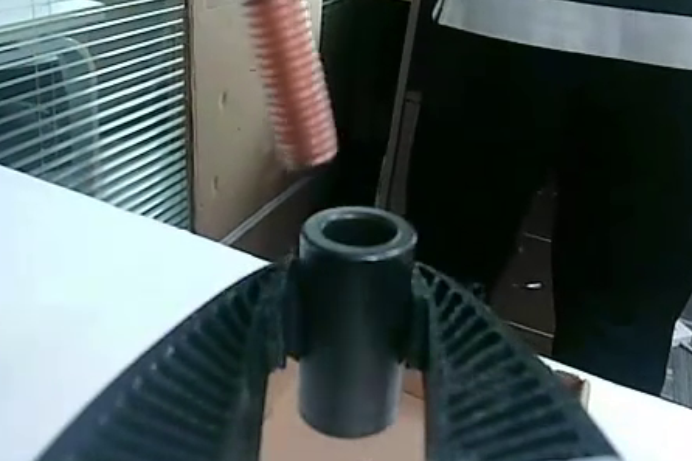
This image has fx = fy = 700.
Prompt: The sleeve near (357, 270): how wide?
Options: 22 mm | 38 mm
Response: 22 mm

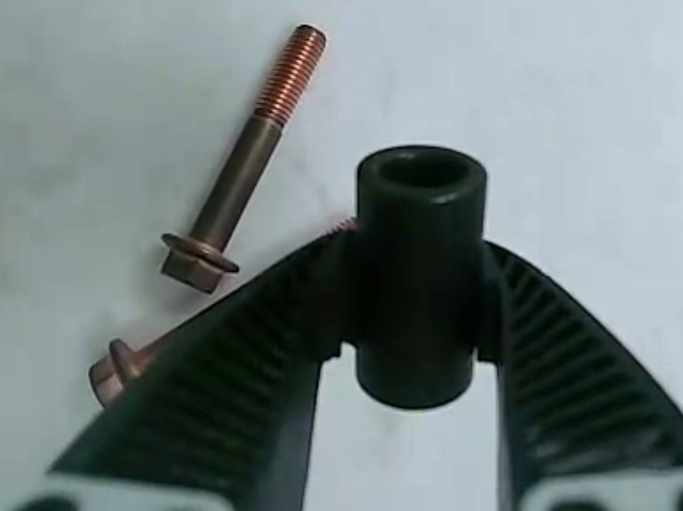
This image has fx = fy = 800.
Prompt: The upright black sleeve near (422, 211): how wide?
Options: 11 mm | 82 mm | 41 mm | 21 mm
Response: 21 mm

